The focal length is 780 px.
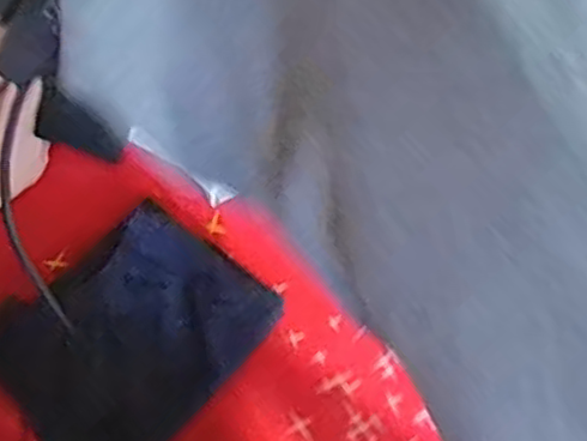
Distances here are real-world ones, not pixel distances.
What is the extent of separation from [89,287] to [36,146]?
16.4 centimetres

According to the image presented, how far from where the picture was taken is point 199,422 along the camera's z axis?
2.298 feet

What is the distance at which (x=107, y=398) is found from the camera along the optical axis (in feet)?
2.312

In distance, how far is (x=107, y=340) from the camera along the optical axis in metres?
0.726

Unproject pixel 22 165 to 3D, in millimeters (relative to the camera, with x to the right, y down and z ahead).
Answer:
(-279, -56, 797)

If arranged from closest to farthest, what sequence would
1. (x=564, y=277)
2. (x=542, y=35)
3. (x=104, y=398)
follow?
(x=542, y=35), (x=564, y=277), (x=104, y=398)

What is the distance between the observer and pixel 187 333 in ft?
2.427

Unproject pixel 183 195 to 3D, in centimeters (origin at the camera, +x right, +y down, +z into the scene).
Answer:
(-11.4, -2.5, 80.8)

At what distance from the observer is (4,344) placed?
712mm

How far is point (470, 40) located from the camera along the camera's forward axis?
0.183 m

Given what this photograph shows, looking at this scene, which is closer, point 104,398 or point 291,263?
point 104,398

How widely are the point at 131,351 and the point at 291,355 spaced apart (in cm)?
15.0

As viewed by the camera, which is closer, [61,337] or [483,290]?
[483,290]

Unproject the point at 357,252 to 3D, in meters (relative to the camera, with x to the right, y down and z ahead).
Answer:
(0.022, 0.011, 0.264)

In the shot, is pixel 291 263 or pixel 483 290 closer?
pixel 483 290

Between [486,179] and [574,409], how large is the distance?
0.226ft

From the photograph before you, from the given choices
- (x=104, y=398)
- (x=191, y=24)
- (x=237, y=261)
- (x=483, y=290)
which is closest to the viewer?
(x=483, y=290)

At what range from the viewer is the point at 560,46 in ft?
0.568

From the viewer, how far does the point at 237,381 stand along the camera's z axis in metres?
0.722

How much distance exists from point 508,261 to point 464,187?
0.076 ft

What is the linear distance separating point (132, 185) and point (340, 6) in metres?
0.614

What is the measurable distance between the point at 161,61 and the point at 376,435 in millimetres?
505

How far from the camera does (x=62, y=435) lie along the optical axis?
2.255 ft
